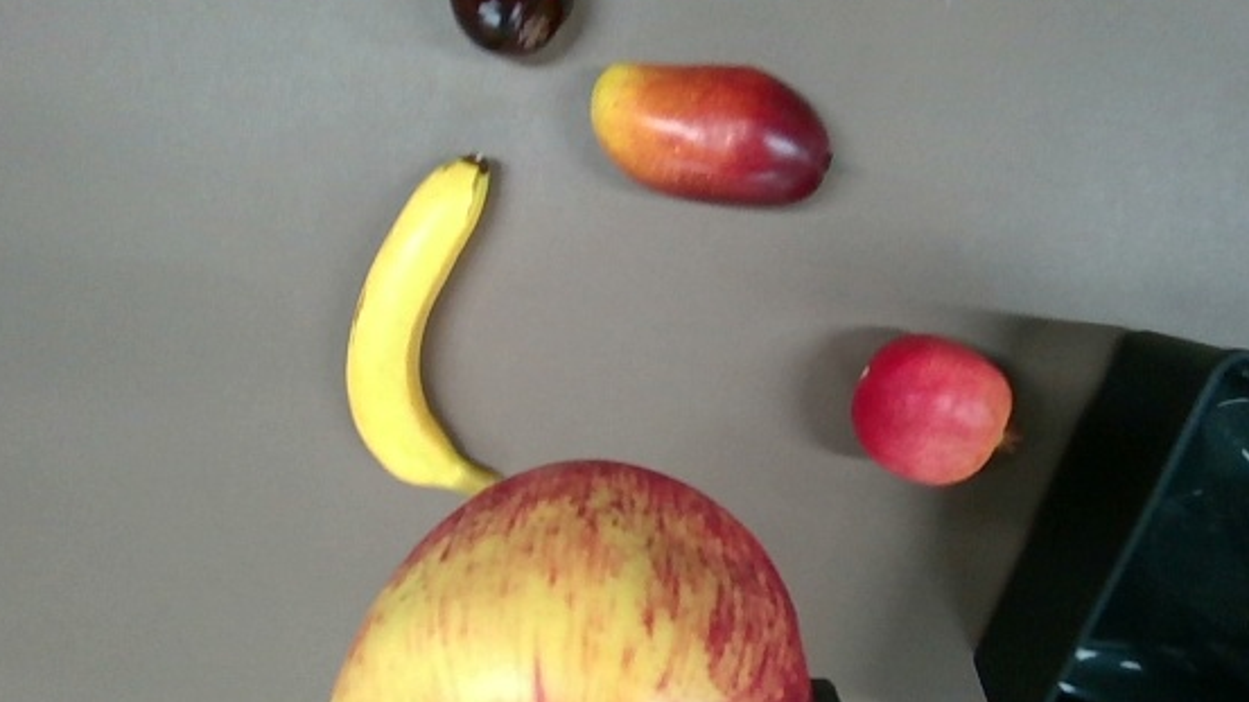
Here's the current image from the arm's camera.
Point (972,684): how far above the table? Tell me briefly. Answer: Its height is 0 centimeters.
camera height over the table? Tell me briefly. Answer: It's 49 centimeters up.
